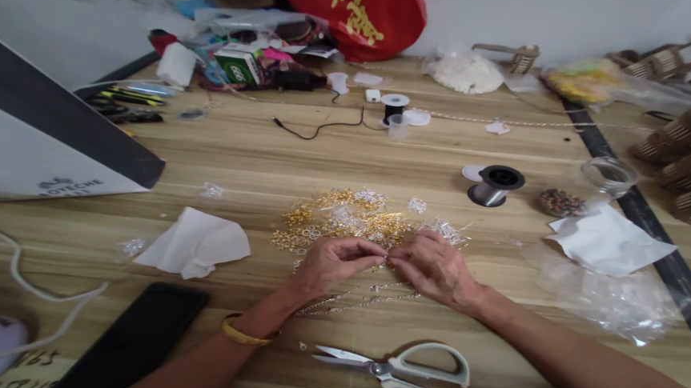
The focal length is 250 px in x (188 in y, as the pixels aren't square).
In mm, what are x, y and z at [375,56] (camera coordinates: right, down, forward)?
(97, -525, 788)

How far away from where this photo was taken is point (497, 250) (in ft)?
1.074

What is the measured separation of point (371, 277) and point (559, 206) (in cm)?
32.8

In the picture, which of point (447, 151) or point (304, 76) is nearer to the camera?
point (447, 151)

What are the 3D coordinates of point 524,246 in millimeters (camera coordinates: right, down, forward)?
(272, 104, 331)

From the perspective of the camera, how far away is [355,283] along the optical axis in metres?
0.314

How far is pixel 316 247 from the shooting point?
11.25 inches

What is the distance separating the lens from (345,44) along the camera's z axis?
764 millimetres

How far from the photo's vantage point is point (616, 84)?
55.4 cm

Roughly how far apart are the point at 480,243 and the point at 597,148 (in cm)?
41.9

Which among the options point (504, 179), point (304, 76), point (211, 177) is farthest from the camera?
point (304, 76)

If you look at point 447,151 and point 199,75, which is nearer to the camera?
point 447,151

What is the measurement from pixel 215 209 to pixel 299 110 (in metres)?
0.359

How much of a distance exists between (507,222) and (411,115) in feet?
1.247

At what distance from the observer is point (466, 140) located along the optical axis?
1.712 ft

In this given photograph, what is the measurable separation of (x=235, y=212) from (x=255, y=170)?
4.52 inches

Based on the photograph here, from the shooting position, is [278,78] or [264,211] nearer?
[264,211]

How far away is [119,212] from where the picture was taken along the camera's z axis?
0.447 m

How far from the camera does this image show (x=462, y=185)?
1.408 feet

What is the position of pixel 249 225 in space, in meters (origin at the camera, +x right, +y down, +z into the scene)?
(-0.143, 0.066, 0.401)

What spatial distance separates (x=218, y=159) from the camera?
0.520 m

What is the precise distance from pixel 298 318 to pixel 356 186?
0.276 m

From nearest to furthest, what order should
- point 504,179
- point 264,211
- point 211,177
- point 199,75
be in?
point 504,179 < point 264,211 < point 211,177 < point 199,75
